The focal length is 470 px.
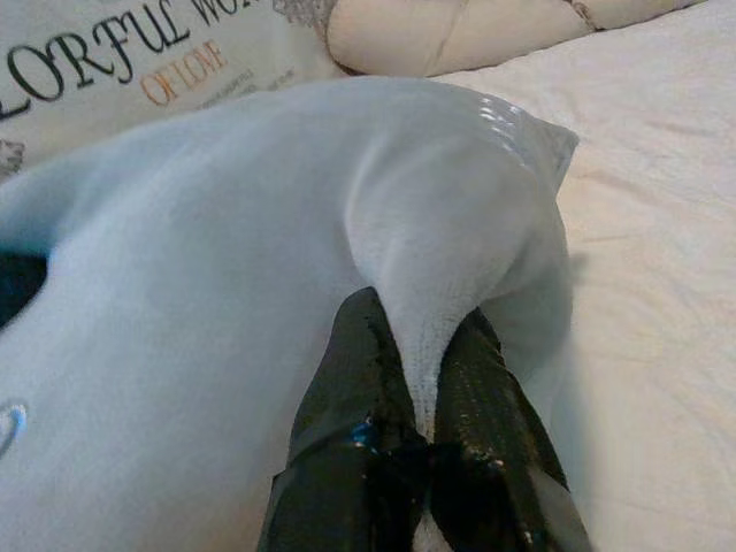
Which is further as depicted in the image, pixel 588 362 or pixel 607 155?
pixel 607 155

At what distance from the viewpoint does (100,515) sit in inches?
2.92

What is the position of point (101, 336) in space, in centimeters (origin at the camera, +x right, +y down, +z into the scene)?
(-5.6, 1.4, 9.8)

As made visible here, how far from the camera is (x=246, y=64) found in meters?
0.758

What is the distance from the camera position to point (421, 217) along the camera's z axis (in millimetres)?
88

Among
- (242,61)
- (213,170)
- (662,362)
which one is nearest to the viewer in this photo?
(213,170)

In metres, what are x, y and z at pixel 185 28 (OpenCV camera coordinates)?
(-0.259, -0.351, 0.665)

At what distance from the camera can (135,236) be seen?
0.370 feet

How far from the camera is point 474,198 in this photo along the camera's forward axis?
9.5 centimetres

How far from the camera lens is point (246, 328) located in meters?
0.097

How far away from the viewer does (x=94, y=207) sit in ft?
0.422

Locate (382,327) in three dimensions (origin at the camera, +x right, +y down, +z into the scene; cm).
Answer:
(0.3, 0.9, 7.2)

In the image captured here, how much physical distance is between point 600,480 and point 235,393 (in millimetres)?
244

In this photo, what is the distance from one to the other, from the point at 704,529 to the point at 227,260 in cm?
25.9

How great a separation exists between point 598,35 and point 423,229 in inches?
37.63

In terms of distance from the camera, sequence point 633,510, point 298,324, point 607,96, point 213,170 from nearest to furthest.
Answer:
point 298,324 < point 213,170 < point 633,510 < point 607,96

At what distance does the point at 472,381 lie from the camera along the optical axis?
65 mm

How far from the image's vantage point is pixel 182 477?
0.078m

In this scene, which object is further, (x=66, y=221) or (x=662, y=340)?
(x=662, y=340)

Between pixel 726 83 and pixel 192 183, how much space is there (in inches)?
26.42

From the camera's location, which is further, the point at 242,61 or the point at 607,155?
the point at 242,61

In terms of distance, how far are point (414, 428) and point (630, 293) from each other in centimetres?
34.4

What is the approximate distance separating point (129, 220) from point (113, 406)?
5.1 cm
